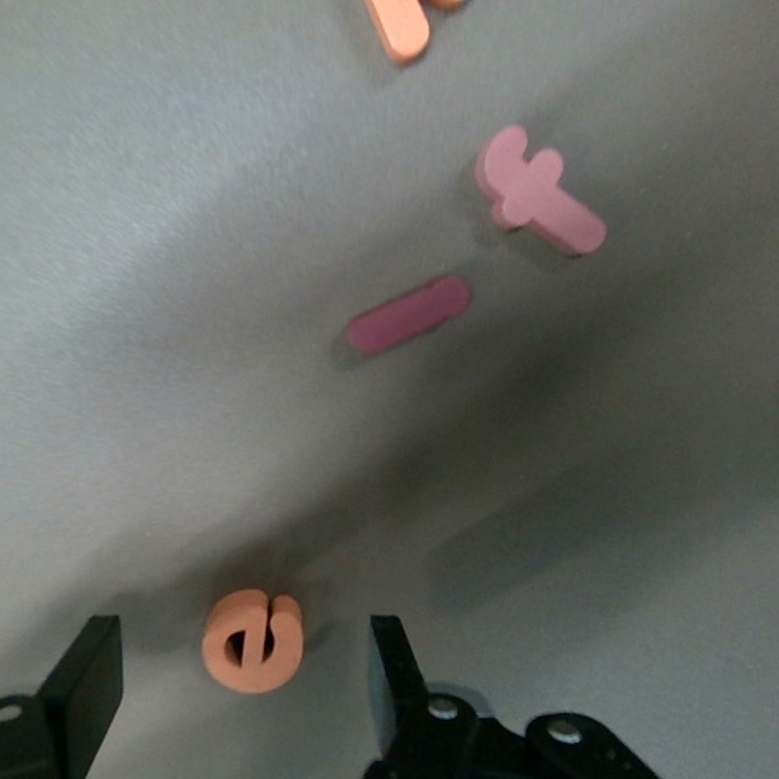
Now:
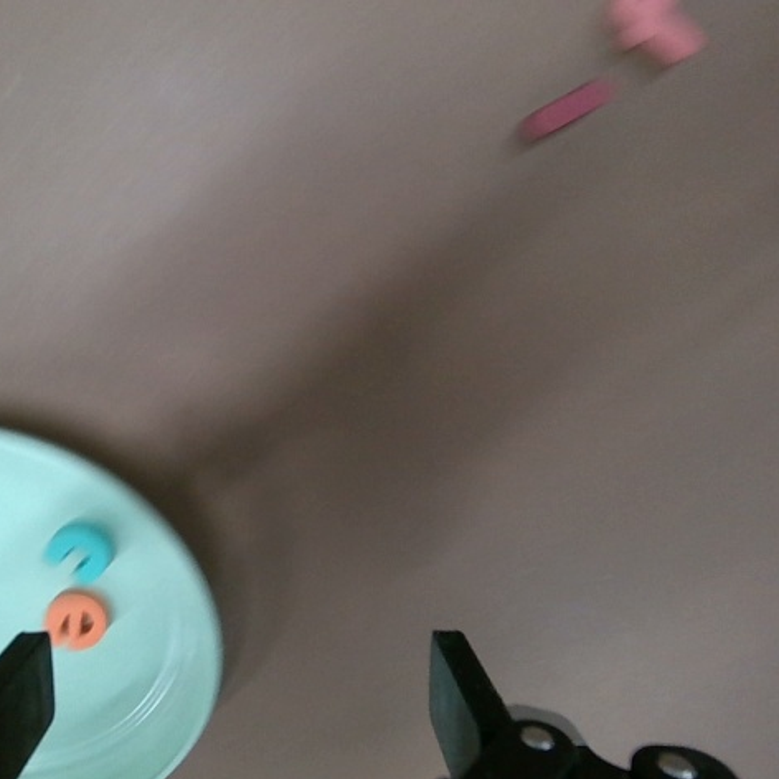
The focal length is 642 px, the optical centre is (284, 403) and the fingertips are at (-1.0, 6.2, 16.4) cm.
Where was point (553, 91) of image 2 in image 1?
[390, 284]
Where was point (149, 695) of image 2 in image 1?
out of view
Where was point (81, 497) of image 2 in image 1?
out of view
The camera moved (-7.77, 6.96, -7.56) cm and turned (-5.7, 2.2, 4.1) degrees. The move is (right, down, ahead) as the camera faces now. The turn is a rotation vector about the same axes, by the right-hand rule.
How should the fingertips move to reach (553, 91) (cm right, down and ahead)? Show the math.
Match in image 1: (390, 284)
Lens distortion: small
Corrected for the turn = (390, 284) rotated by (5.7, -2.2, -4.1) degrees = (356, 211)
Shift in x = 356 - 553 = -197 px
Pixels from centre = 356 - 284 = 72 px
Depth = (focal length × move right - pixels from centre × move ahead) / shift = (642 × (-7.77) - 72 × (-7.56)) / (-197) = (-4988.34 - (-544.32)) / (-197) = -4444.02 / (-197) = 22.6 cm
Right of the camera ≈ 9.6 cm
Down from the camera ≈ -11.1 cm
Offset = (right, down, depth) - fingertips = (9.6, -11.1, 22.6) - (-1.0, 6.2, 16.4) = (10.6, -17.3, 6.2) cm
Between the fingers? no
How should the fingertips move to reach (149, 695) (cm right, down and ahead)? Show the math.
Match in image 1: out of view, so can't triangulate
Estimated depth ≈ 27.8 cm
Right of the camera ≈ -5.9 cm
Down from the camera ≈ 12.8 cm
Offset = (right, down, depth) - fingertips = (-5.9, 12.8, 27.8) - (-1.0, 6.2, 16.4) = (-4.9, 6.6, 11.4) cm
Between the fingers? no
